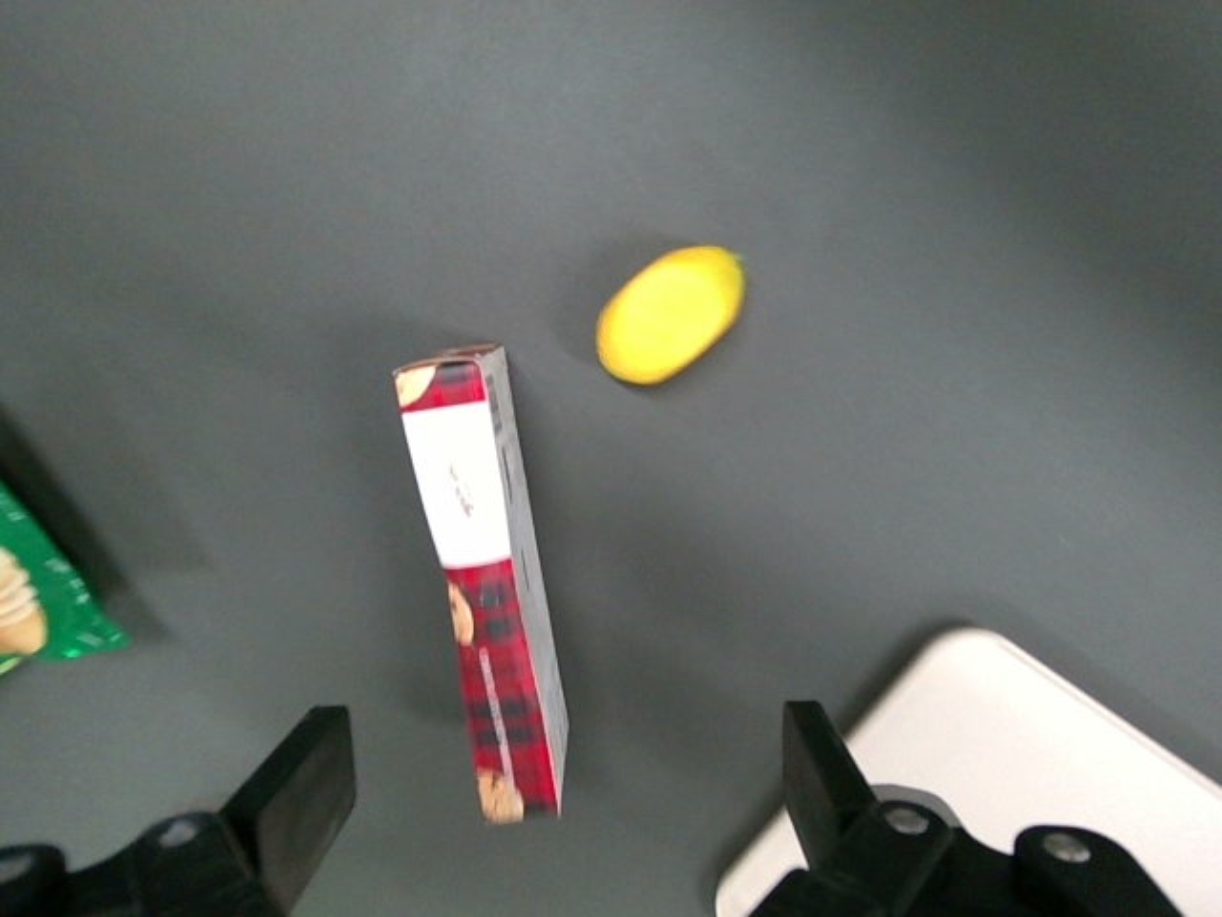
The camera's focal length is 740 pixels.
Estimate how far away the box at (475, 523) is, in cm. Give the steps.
True size ≈ 24.2 cm
Endpoints: (447, 353), (525, 816)
Size in pixels = √((525 − 447)² + (816 − 353)²) = 470 px
Depth = focal length × true size / size in pixels = 740 × 24.2 / 470 = 38.1 cm
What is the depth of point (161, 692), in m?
0.472
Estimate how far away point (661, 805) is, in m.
0.488
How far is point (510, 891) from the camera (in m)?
0.506
